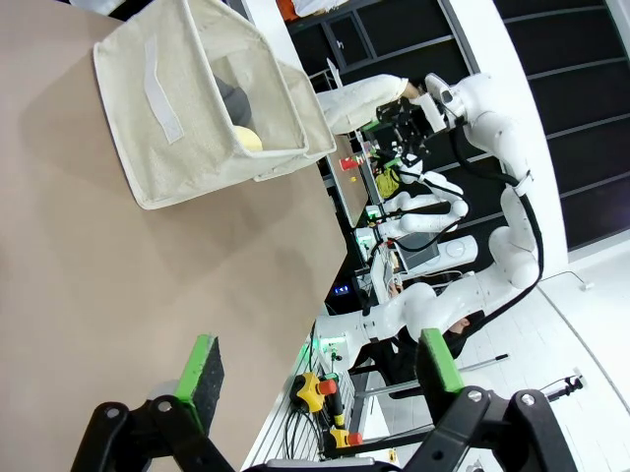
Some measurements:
> What's the depth of the spot at (244, 83) in this frame?
About 0.561 meters.
> Is the spot at (310, 90) or is the spot at (440, 60) the farther one from the camera?
The spot at (440, 60).
> farther from camera: the spot at (592, 91) or the spot at (501, 146)?
The spot at (592, 91).
> What's the depth of the spot at (584, 71) in this frame?
About 3.065 meters.
> How far into the scene is the spot at (437, 88), counting from the camera?
About 0.654 meters.
